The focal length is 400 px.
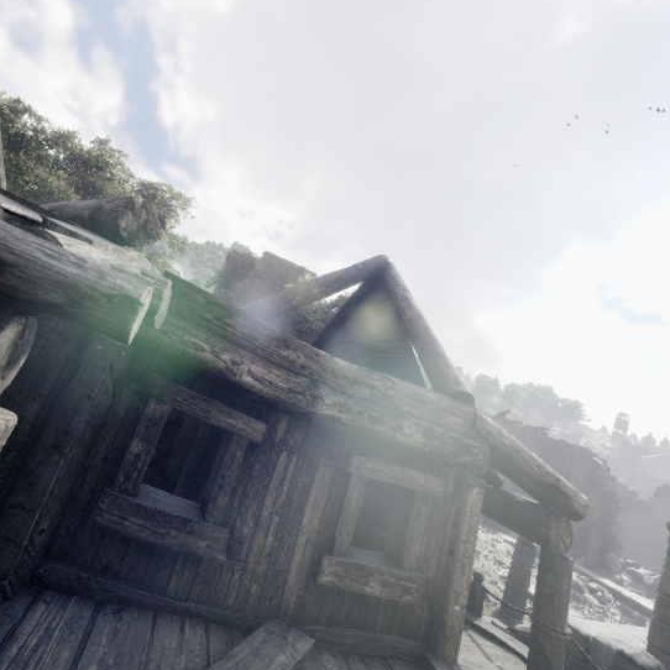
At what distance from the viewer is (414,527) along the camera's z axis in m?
4.94

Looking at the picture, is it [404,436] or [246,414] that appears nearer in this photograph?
[246,414]

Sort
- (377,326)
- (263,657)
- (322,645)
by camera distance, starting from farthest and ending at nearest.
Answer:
(377,326)
(322,645)
(263,657)

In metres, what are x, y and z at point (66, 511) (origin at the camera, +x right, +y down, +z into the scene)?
(-2.54, 1.66, 3.73)

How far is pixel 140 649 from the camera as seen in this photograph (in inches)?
132

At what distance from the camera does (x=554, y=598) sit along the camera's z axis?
5.80 m

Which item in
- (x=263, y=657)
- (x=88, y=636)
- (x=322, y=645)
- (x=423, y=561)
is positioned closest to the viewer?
(x=88, y=636)

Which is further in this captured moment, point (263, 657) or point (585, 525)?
point (585, 525)

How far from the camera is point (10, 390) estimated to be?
3.60m

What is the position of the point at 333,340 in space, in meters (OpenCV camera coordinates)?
(-0.06, 0.15, 11.46)

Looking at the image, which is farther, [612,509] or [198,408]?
[612,509]

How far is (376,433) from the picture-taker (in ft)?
15.8

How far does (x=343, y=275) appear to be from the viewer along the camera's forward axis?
8.55 metres

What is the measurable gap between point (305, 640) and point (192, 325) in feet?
11.2

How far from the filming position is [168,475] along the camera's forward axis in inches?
391

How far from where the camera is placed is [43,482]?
3.53 metres

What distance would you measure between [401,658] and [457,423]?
2.78m

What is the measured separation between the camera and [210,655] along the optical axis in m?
3.63

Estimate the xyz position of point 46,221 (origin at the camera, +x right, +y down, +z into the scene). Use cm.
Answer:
(-190, -75, 253)

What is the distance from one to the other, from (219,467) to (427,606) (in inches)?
122

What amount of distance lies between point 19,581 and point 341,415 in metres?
3.27

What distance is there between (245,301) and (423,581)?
24076 millimetres

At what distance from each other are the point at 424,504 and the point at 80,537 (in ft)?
12.2
